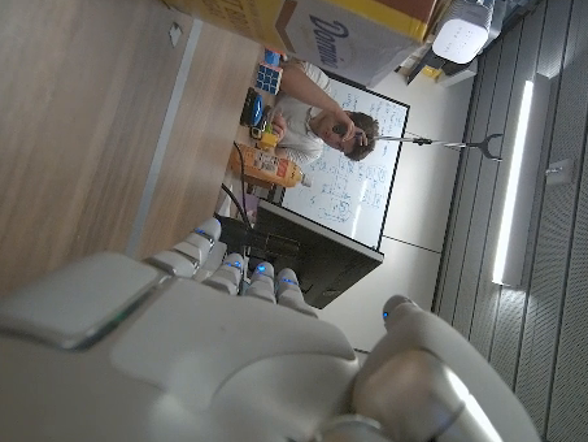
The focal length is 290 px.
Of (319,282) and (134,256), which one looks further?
(319,282)

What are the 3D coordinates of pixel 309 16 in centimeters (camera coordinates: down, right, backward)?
(-10.7, 1.0, -16.6)

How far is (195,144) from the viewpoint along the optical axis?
359 millimetres

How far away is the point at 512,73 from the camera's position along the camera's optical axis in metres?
1.928

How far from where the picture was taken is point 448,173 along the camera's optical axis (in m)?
2.298

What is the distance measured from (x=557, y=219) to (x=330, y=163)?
1.326 m

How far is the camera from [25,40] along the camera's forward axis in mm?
130

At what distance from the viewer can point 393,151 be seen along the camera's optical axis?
6.759 ft

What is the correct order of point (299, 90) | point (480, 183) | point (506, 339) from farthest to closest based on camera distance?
point (480, 183), point (506, 339), point (299, 90)

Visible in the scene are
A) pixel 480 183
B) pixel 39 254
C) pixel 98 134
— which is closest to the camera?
pixel 39 254

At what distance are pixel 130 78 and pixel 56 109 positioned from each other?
65 millimetres

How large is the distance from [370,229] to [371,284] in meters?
0.467

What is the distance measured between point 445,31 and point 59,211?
200.3cm

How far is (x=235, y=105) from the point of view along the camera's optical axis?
1.609 ft

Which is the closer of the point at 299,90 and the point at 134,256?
the point at 134,256

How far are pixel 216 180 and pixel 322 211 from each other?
1518 mm

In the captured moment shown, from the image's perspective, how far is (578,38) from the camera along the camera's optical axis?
4.881ft

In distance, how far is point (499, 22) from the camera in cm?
173.2

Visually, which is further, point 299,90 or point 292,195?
point 292,195

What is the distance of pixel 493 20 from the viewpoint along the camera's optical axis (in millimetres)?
1731

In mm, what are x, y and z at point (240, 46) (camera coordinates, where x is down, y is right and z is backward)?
(-241, -77, -447)

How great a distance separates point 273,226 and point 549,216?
61.50 inches

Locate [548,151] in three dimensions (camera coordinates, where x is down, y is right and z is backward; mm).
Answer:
(-364, 1443, -1514)
